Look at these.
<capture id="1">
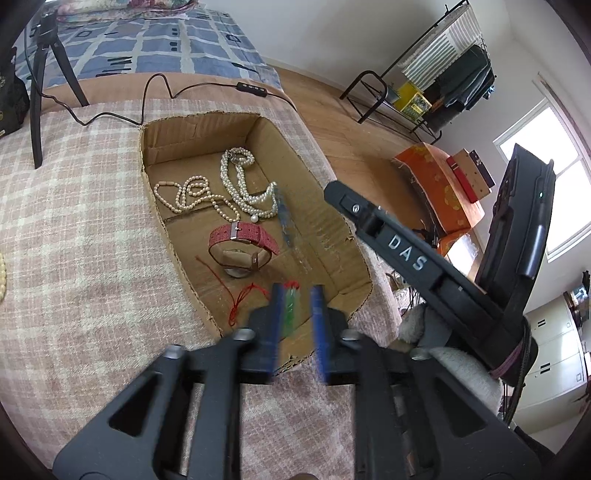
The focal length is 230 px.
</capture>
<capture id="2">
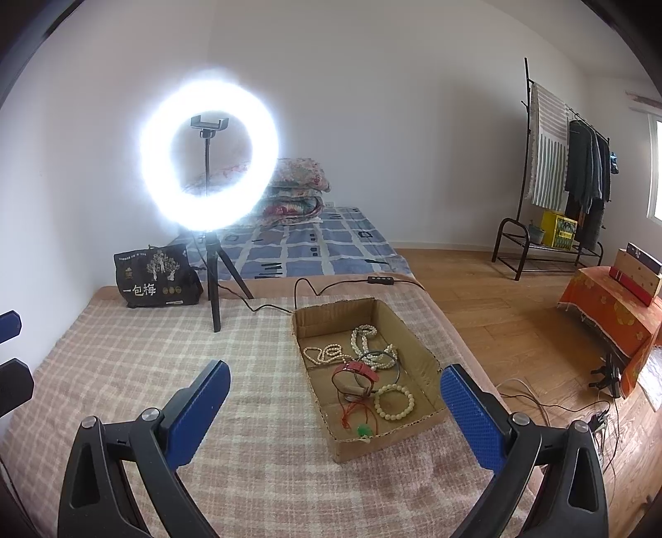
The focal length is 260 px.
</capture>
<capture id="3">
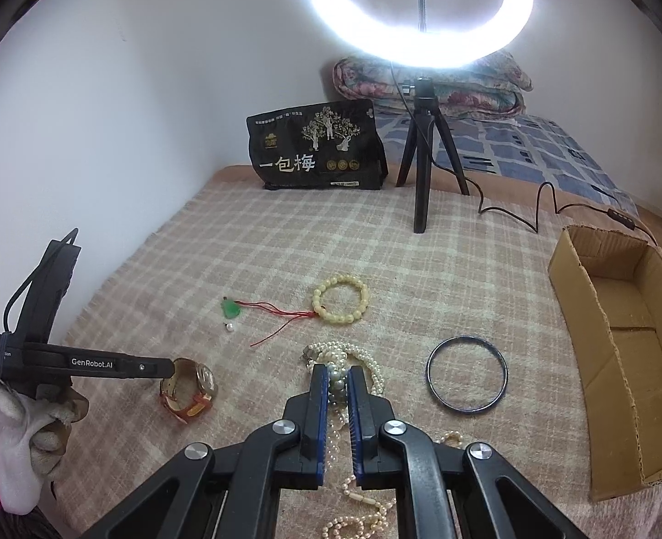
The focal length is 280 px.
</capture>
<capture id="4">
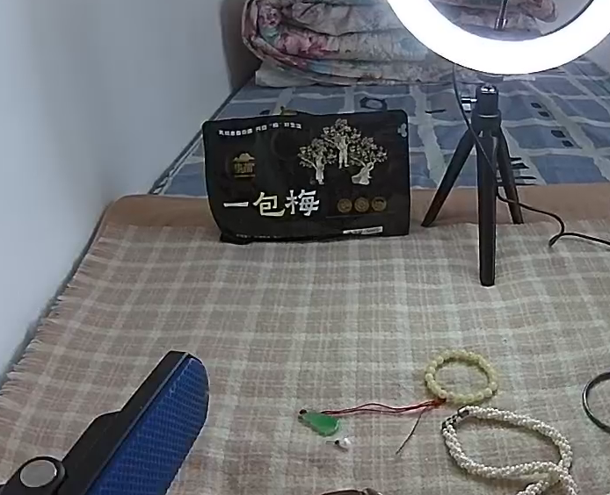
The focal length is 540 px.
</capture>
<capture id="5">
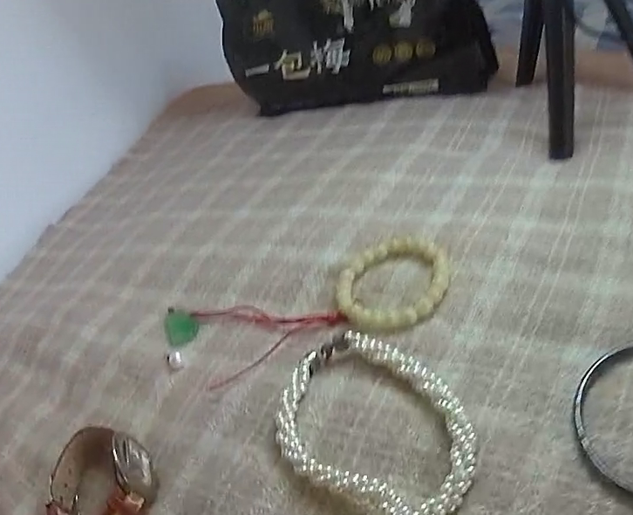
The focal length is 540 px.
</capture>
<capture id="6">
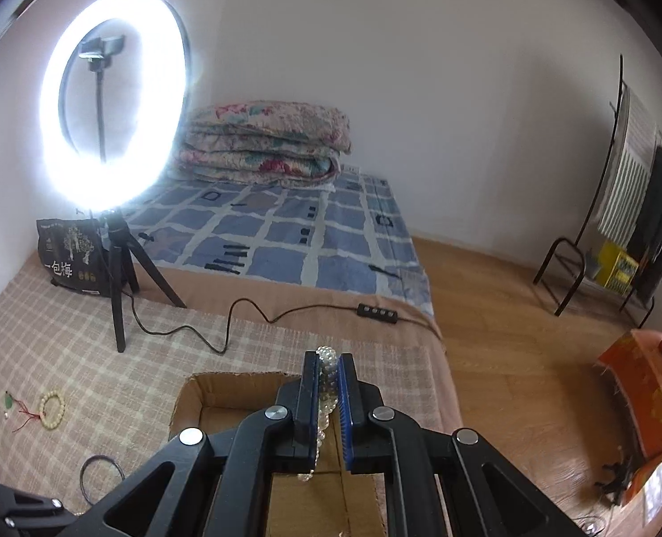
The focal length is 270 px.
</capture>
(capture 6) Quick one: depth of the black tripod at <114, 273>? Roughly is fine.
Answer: 29 cm.
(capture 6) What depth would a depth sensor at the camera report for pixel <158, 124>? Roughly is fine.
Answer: 18 cm.
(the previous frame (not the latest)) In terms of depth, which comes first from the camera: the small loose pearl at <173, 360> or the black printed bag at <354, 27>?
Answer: The small loose pearl.
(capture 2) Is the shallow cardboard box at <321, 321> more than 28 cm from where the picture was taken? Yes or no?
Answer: Yes.
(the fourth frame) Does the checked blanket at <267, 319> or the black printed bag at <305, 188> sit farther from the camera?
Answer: The black printed bag.
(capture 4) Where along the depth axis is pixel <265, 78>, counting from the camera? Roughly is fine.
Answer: 126 cm.
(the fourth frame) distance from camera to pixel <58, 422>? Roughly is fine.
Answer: 42 cm.
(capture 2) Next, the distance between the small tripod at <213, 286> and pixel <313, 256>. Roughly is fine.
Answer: 45 cm.
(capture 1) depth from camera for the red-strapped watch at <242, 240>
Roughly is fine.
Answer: 18 cm.
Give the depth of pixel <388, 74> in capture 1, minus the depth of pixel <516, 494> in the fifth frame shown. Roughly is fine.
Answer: 139 cm.
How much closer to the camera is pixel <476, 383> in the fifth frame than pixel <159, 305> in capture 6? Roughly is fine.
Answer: 20 cm.
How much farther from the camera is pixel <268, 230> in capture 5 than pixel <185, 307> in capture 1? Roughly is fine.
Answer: 16 cm.
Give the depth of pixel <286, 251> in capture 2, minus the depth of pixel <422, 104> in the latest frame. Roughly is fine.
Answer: -27 cm.
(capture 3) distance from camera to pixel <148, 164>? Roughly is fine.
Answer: 45 cm.
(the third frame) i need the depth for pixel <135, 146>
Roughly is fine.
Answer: 41 cm.
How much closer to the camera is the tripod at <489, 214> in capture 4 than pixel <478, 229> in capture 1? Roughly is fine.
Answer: 170 cm.
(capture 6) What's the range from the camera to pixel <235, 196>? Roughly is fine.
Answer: 86 cm.
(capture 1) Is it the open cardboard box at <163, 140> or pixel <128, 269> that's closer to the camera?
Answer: Pixel <128, 269>.
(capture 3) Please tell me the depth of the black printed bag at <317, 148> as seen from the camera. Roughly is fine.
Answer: 44 cm.
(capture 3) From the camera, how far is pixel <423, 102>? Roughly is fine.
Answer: 30 cm.
